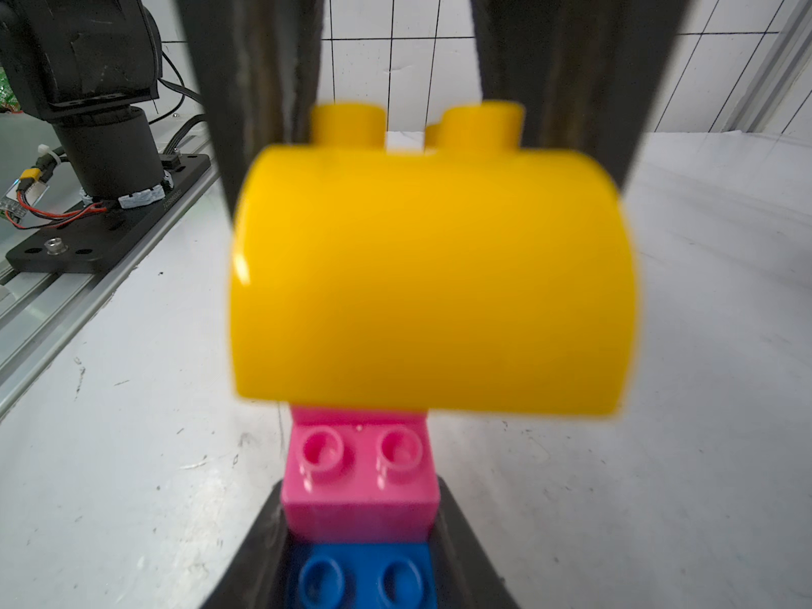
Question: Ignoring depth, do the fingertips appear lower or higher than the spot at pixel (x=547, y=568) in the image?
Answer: Higher.

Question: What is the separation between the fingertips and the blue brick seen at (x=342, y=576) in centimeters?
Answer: 2.6 centimetres.

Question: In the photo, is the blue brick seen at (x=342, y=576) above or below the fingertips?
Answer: Below.

